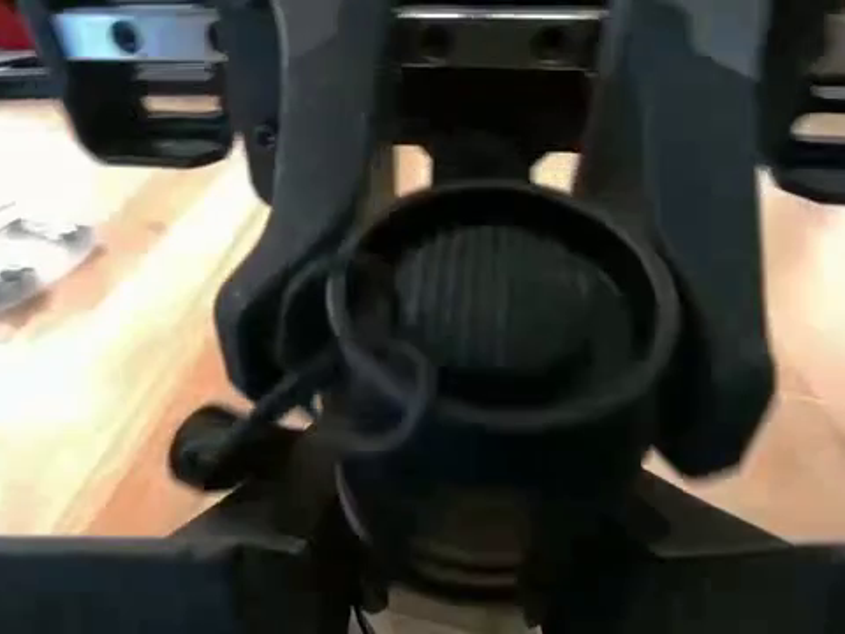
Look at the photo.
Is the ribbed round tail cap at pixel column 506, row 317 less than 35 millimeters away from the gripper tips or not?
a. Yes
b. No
b.
